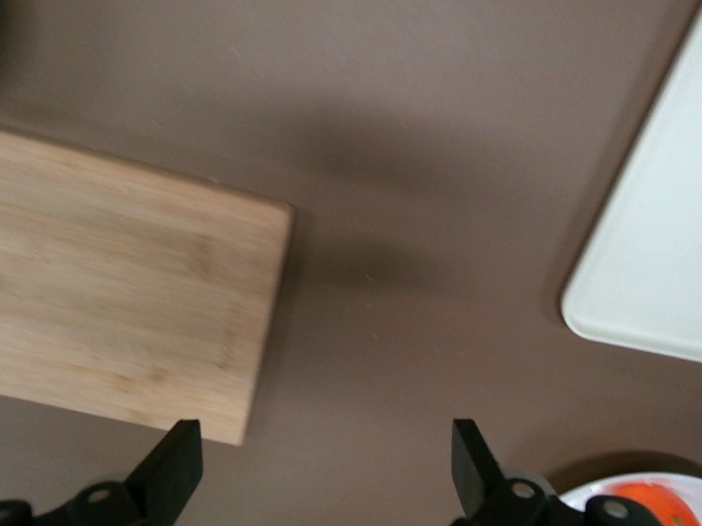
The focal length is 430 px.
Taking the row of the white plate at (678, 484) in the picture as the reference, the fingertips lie above it.
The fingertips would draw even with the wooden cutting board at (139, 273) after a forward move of 16.0 cm.
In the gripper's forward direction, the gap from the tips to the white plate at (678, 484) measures 21.2 cm.
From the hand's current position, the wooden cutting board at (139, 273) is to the left.
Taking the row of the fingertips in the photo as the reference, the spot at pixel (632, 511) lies below it.
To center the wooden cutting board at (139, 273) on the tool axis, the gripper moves 15.3 cm left and 4.4 cm up.
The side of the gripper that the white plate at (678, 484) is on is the right.
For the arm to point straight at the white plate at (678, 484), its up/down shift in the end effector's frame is 15.7 cm down.
